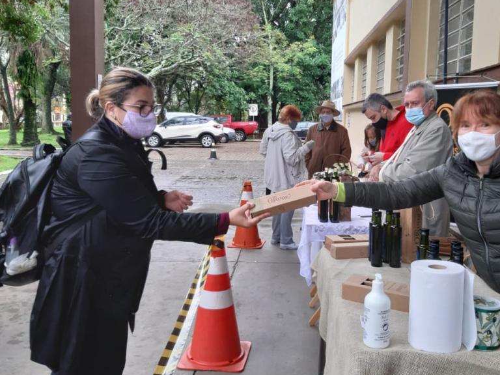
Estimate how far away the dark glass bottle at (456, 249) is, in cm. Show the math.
Endpoints: (456, 240), (456, 262)
Actual span ≈ 9.5 cm
Span in the image = 262 - 240 = 22 px
Focal length ≈ 510 px
Distance = focal length · actual span / span in the image = 510 · 9.5 / 22 = 220.2 cm
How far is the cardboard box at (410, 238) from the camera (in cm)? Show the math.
Endpoints: (407, 208), (409, 263)
Actual span ≈ 31.2 cm
Span in the image = √((409 - 407)² + (263 - 208)²) = 55 px
Distance = focal length · actual span / span in the image = 510 · 31.2 / 55 = 289.3 cm
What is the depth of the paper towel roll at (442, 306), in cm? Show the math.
Endpoints: (440, 260), (440, 353)
Actual span ≈ 32.2 cm
Span in the image = 353 - 260 = 93 px
Distance = focal length · actual span / span in the image = 510 · 32.2 / 93 = 176.6 cm
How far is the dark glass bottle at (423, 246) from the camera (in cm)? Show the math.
Endpoints: (425, 228), (420, 259)
Actual span ≈ 15.8 cm
Span in the image = √((425 - 420)² + (259 - 228)²) = 31 px
Distance = focal length · actual span / span in the image = 510 · 15.8 / 31 = 259.9 cm
